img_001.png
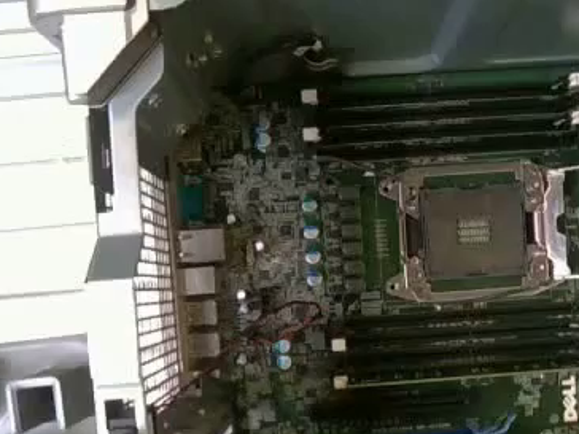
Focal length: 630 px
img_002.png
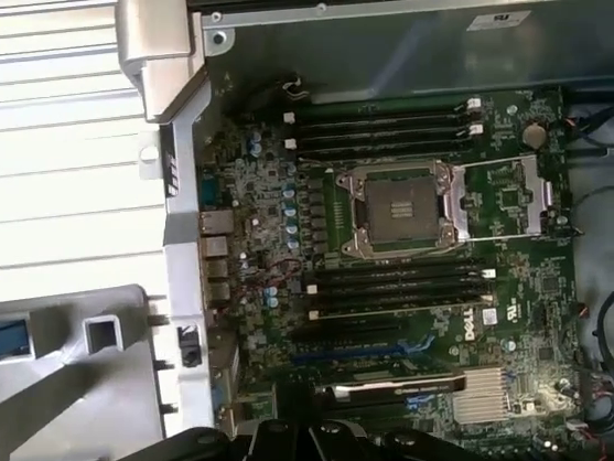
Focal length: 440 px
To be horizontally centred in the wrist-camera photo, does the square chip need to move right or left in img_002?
left
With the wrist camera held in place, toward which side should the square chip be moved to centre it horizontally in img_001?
left
